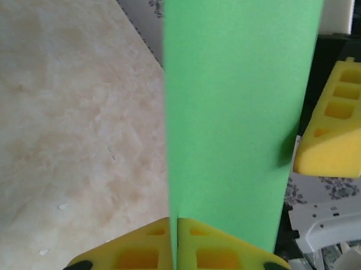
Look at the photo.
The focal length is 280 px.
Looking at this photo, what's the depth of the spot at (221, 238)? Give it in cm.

7.6 cm

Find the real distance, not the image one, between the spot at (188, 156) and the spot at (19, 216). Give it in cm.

23.2 cm

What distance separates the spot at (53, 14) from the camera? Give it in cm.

43.7 cm

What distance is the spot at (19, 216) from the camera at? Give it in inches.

10.5 in

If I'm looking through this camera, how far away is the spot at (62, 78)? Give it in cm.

39.4 cm

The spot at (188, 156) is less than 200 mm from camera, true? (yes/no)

yes

